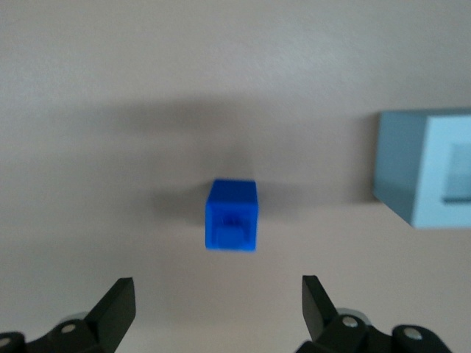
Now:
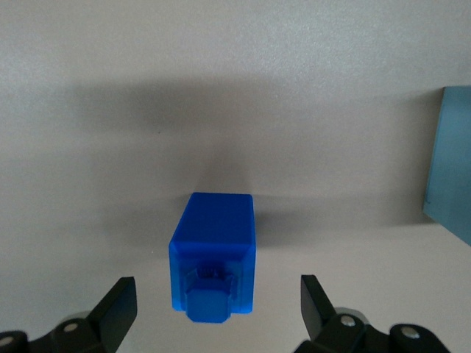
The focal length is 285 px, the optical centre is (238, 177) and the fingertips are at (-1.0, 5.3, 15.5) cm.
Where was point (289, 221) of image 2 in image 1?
[281, 200]
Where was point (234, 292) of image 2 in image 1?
[244, 234]
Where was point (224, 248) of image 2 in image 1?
[239, 207]
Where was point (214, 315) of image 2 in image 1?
[233, 245]
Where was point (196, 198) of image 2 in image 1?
[218, 182]
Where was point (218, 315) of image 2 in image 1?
[235, 245]
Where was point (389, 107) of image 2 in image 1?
[346, 122]
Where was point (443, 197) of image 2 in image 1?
[385, 185]
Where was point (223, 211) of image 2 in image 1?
[237, 189]
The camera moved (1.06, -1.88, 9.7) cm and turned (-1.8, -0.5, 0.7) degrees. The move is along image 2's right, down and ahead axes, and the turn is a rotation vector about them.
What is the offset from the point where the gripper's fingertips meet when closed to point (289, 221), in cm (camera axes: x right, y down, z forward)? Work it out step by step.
In image 1: (281, 200)
Lens distortion: small
Corrected for the turn = (281, 200) rotated by (1.8, 0.5, -0.7) degrees = (284, 190)
Disparity in y = 190 − 221 = -31 px
Pixels from centre = 190 − 177 = 13 px
Depth = (focal length × move down − pixels from centre × move ahead) / disparity = (285 × (-1.88) − 13 × 9.7) / (-31) = (-535.8 − 126.1) / (-31) = -661.9 / (-31) = 21.4 cm
Right of the camera = (x − centre x) × depth / focal length = (289 − 238) × 21.4 / 285 = 3.8 cm
Down from the camera = (y − centre y) × depth / focal length = (221 − 177) × 21.4 / 285 = 3.3 cm
From the fingertips = (right, down, depth) − fingertips = (3.8, 3.3, 21.4) − (-1.0, 5.3, 15.5) = (4.8, -2.0, 5.9) cm
Would closing now pinch that exact spot? no
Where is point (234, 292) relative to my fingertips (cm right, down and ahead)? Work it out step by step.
In image 1: (244, 234)
Lens distortion: small
Corrected for the turn = (244, 234) rotated by (1.8, 0.5, -0.7) degrees = (247, 225)
Disparity in y = 225 − 292 = -67 px
Pixels from centre = 225 − 177 = 48 px
Depth = (focal length × move down − pixels from centre × move ahead) / disparity = (285 × (-1.88) − 48 × 9.7) / (-67) = (-535.8 − 465.6) / (-67) = -1001.4 / (-67) = 14.9 cm
Right of the camera = (x − centre x) × depth / focal length = (234 − 238) × 14.9 / 285 = -0.2 cm
Down from the camera = (y − centre y) × depth / focal length = (292 − 177) × 14.9 / 285 = 6.0 cm
From the fingertips = (right, down, depth) − fingertips = (-0.2, 6.0, 14.9) − (-1.0, 5.3, 15.5) = (0.8, 0.7, -0.6) cm
Would closing now pinch that exact spot? yes
